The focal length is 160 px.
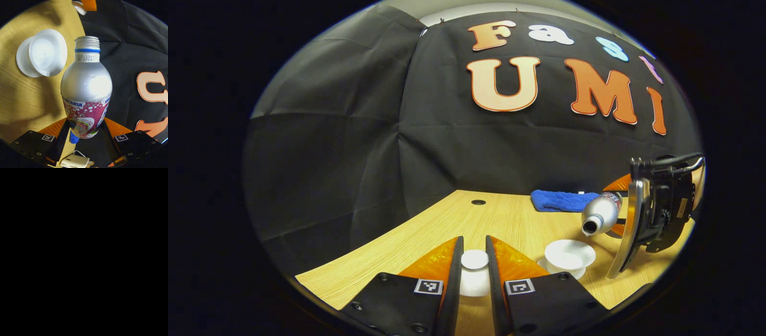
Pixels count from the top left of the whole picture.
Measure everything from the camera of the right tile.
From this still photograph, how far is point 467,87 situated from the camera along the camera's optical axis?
1.981ft

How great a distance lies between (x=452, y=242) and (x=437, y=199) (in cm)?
63.8

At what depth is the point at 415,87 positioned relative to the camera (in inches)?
24.66

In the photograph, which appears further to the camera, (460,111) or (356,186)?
(460,111)

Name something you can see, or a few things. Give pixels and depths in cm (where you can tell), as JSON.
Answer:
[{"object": "white teacup lid", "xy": [474, 261], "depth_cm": 9.4}, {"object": "open white teacup", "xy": [569, 253]}, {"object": "blue cloth", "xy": [561, 200], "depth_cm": 48.2}, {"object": "silver water bottle", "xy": [599, 216]}, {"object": "wooden table", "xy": [509, 223], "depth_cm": 40.2}]

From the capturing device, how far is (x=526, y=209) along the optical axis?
491mm

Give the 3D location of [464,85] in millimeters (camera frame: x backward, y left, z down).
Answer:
(-604, 17, -416)

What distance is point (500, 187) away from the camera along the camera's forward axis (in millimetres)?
675

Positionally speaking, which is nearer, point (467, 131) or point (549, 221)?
point (549, 221)

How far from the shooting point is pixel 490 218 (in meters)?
0.43

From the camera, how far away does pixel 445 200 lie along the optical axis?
0.59m

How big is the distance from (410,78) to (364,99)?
304 millimetres

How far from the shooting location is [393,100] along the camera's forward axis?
58.1 centimetres

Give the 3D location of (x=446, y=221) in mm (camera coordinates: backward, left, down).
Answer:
(-412, 58, 172)

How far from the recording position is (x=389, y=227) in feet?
2.00

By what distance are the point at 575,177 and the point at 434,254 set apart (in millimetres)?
661

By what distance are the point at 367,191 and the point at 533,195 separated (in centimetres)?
66.2
